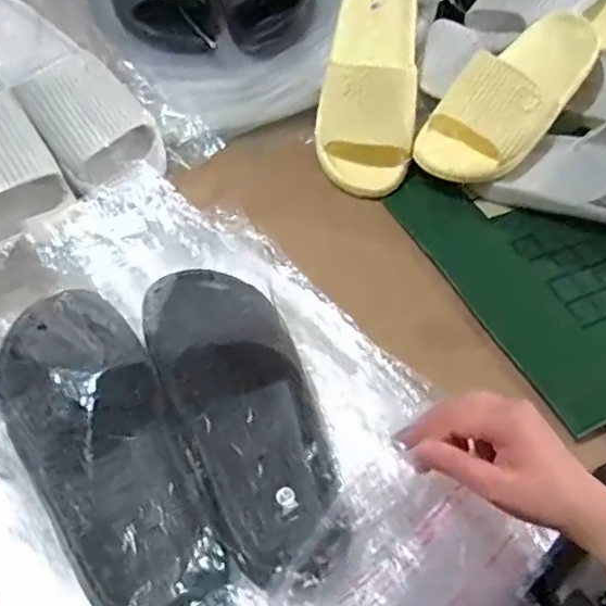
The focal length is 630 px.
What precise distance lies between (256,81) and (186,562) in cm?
54.5

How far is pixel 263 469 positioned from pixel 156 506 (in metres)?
0.078

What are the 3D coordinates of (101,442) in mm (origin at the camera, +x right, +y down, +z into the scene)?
(-135, 94, 411)

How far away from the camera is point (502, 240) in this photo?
644mm

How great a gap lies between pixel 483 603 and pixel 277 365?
0.228 metres

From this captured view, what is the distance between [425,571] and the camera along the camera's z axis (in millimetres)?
442

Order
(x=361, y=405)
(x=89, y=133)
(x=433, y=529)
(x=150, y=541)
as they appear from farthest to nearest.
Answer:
(x=89, y=133) → (x=361, y=405) → (x=433, y=529) → (x=150, y=541)

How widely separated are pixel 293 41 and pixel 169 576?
635mm

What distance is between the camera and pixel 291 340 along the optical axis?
549 mm

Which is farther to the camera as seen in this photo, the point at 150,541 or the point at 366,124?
the point at 366,124

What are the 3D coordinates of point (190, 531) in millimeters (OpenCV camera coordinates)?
(-75, 154, 409)

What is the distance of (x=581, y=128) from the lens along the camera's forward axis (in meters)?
0.751

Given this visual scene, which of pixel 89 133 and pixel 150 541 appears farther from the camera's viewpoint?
pixel 89 133

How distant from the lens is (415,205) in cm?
70.2

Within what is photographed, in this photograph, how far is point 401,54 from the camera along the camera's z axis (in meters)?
0.711

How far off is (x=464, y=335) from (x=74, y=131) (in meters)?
0.433

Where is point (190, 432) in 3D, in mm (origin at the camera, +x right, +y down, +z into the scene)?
(-80, 94, 441)

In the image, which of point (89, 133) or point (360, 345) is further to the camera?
point (89, 133)

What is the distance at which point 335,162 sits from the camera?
70.7 cm

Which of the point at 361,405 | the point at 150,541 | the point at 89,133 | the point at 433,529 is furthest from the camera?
the point at 89,133

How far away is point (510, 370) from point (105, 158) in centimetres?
45.1

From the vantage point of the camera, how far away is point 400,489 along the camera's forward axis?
1.542 feet

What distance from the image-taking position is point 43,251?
1.904 feet
